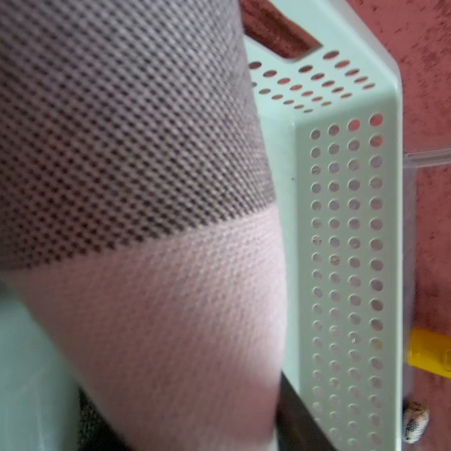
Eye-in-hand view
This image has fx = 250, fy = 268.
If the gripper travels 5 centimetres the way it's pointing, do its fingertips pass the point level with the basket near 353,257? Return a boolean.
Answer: false
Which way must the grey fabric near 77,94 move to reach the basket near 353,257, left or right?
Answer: right
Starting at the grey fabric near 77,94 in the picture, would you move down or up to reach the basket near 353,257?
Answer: down
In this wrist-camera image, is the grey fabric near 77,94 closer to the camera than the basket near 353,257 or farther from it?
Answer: closer
